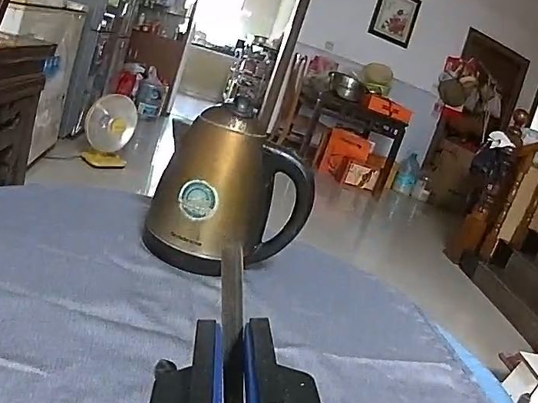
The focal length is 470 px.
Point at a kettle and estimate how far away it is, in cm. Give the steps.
Position in the image: (214, 192)
Opposite edges: (155, 255), (278, 149)
Span in the image = sqrt((278 - 155)^2 + (255 - 149)^2) = 162 px
Real span: about 21.9 cm
Distance = focal length * real span / span in the image = 470 * 21.9 / 162 = 63.5 cm
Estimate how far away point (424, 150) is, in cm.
487.8
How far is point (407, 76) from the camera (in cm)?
467.3
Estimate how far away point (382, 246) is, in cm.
302.5
